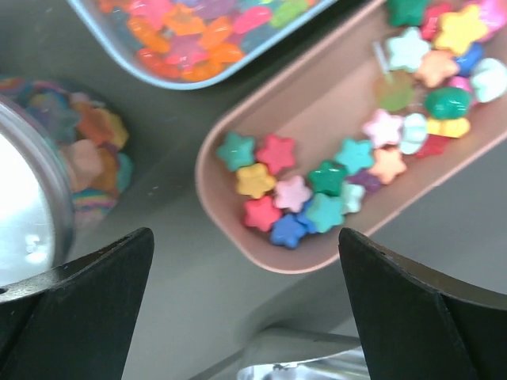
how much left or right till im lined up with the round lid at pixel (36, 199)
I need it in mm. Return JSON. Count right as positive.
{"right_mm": -73}
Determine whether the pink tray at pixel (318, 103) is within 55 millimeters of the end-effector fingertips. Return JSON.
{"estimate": false}
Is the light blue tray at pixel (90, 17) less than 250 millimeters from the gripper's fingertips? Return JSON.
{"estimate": true}
